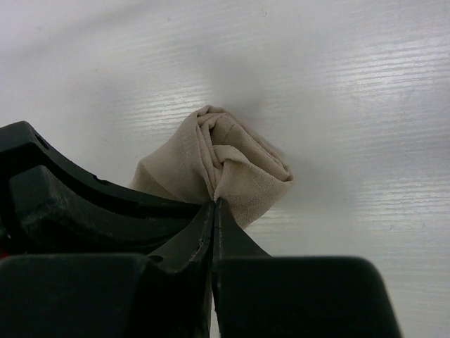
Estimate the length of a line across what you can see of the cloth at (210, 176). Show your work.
Physical span ≈ 7.0 cm
Endpoints: (171, 137), (253, 220)
Span in the image = √((253 - 171)² + (220 - 137)²) = 117 px
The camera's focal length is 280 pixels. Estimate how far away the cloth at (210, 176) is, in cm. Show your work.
Distance = focal length · physical span / span in the image = 280 · 7.0 / 117 = 16.8 cm
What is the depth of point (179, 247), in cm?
8.4
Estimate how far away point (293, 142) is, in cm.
17.6
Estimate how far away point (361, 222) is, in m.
0.174
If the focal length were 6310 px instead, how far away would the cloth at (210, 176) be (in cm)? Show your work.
Distance = focal length · physical span / span in the image = 6310 · 7.0 / 117 = 377.5 cm
